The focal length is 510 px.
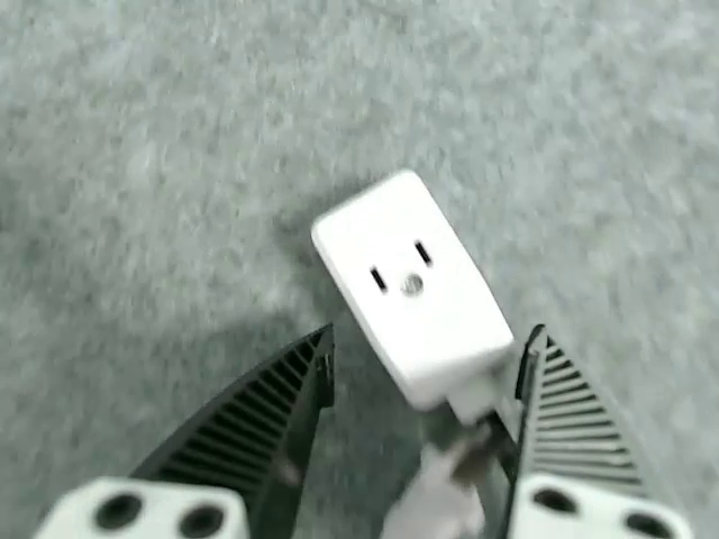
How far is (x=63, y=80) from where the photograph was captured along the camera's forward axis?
13.6 centimetres

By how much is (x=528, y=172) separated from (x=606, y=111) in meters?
0.02

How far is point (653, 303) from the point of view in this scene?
117 millimetres

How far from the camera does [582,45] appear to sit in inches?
4.96

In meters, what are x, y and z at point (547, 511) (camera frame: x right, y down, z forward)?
(0.026, 0.033, 0.070)

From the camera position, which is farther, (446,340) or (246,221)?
(246,221)

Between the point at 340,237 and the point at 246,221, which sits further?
the point at 246,221

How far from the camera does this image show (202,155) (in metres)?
0.13

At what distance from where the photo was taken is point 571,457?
0.08 metres

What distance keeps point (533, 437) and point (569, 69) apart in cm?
9.0

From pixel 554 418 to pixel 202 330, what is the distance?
0.266 ft

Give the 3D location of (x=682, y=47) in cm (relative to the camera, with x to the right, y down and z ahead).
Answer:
(7.9, -5.4, 12.4)

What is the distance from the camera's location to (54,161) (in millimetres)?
133

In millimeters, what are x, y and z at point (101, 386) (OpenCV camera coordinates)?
(-63, 29, 124)

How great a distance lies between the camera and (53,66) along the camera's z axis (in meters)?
0.14

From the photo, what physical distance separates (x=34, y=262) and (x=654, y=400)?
6.03 inches

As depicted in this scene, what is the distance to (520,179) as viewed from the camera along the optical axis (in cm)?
12.3

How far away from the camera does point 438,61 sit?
0.421 ft

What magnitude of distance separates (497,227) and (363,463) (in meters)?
0.06

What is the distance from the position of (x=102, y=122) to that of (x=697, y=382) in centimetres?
15.7

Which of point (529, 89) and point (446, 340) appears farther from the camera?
point (529, 89)
